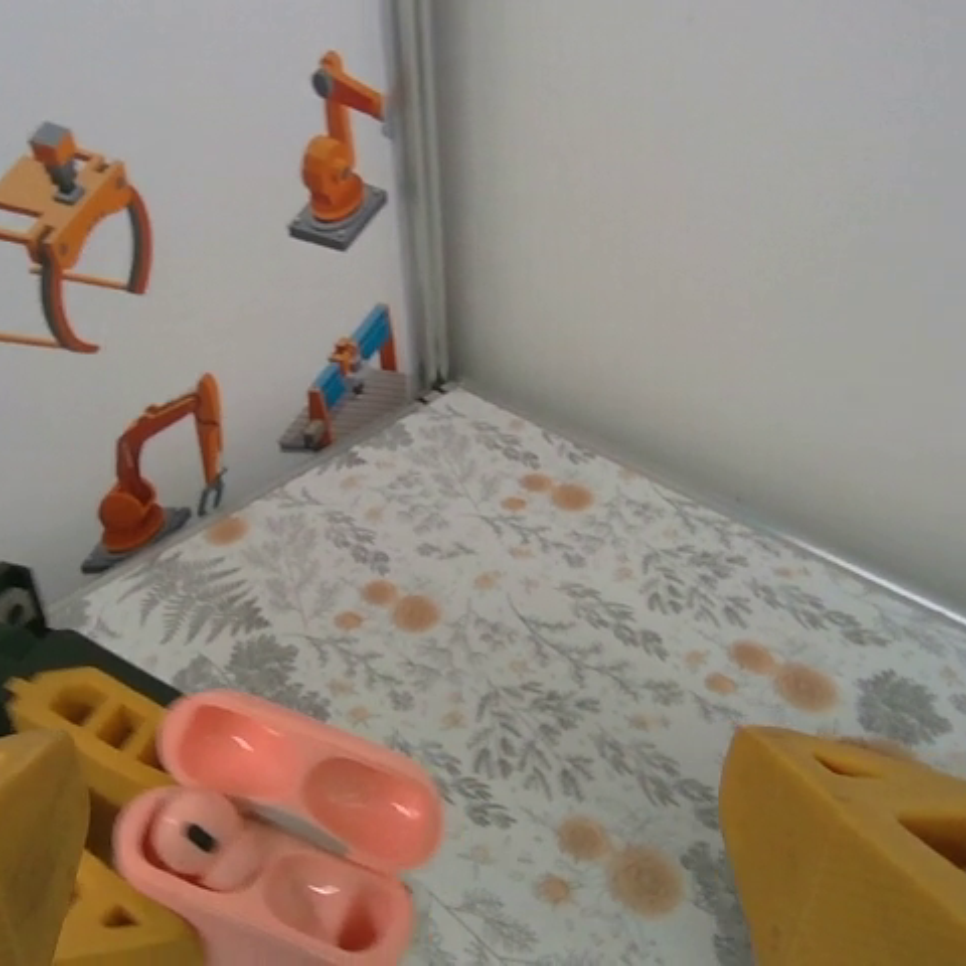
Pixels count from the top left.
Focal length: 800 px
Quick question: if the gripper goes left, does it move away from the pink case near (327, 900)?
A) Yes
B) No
B)
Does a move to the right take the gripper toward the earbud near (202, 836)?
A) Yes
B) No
B)
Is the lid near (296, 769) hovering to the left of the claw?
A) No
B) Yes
B)
